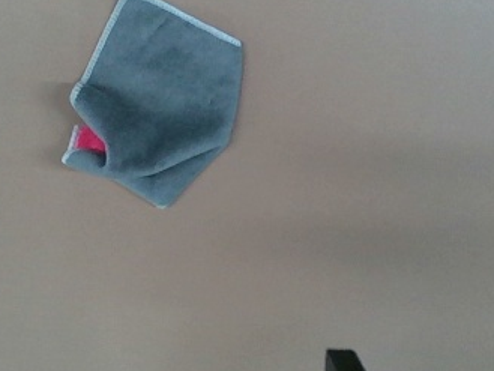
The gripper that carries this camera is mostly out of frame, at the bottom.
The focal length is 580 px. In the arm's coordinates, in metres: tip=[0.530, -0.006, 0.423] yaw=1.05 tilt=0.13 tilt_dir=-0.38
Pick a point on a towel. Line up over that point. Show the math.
Towel: at (155, 98)
Spot straight below the gripper: (174, 108)
Offset right in the picture ≈ -0.018 m
Offset up in the picture ≈ 0.011 m
Picture right, in the arm's axes = (cos(yaw), sin(yaw)) = (cos(1.05), sin(1.05)) = (0.498, 0.867)
Picture up, in the arm's axes = (-sin(yaw), cos(yaw)) = (-0.867, 0.498)
Move = offset right · picture right + offset up · picture up = -0.018 · (0.498, 0.867) + 0.011 · (-0.867, 0.498) = (-0.019, -0.010) m
New position = tip + move = (0.530, -0.006) + (-0.019, -0.010) = (0.511, -0.016) m
Distance to move = √((-0.019)² + (-0.010)²) = 0.021 m
Lined up before the move (within 0.02 m)? 0.021 ≥ 0.02, so no
